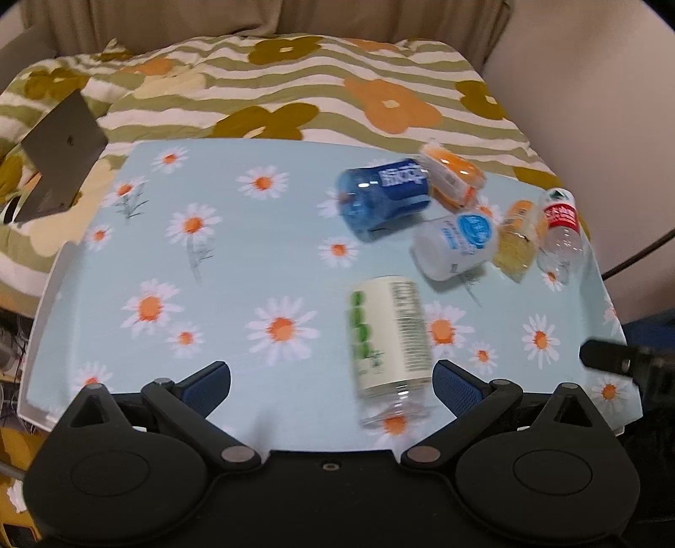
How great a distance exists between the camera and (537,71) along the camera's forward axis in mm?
743

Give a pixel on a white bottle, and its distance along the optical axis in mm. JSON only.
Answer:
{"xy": [458, 245], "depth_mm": 268}

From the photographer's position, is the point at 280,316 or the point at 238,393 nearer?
the point at 238,393

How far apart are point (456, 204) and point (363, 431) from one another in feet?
0.91

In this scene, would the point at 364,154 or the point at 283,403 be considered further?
the point at 364,154

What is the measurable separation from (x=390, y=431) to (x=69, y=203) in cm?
75.4

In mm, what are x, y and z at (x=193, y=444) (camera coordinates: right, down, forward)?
(-33, 37, 64)

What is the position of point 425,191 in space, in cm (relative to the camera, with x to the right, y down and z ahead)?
(9.8, -10.4, 30.3)

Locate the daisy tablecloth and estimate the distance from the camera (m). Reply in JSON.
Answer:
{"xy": [236, 261], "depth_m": 0.298}

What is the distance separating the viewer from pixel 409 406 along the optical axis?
0.25 meters

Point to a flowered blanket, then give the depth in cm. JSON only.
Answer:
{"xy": [295, 84], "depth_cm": 71.3}

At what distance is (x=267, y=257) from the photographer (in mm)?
304

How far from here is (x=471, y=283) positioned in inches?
12.55

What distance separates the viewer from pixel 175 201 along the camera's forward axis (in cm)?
32.3

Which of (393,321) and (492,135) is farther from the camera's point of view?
(492,135)

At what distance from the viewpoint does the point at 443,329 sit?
29.1cm

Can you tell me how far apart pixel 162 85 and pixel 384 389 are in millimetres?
997

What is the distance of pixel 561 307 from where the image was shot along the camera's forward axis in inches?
12.69

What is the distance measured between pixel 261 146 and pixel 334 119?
347 millimetres

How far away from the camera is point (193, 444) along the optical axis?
6.4 centimetres

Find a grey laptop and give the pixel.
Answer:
[63, 156]

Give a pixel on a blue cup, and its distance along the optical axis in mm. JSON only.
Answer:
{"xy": [384, 198], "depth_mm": 286}

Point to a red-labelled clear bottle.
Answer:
[559,230]
